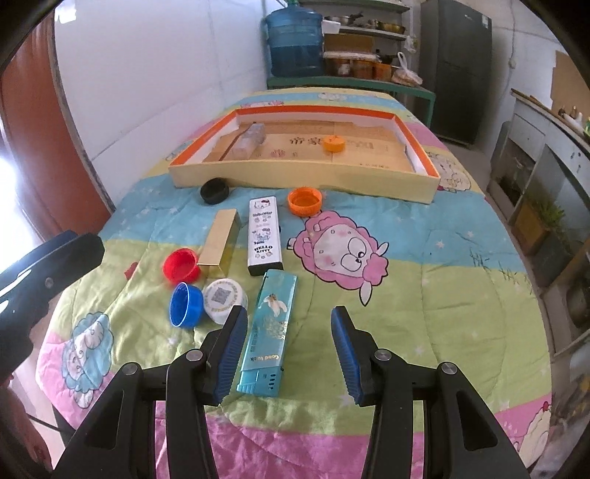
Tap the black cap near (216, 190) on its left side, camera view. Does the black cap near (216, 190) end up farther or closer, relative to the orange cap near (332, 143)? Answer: closer
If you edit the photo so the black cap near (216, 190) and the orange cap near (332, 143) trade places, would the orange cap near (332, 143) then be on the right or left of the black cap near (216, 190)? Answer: left
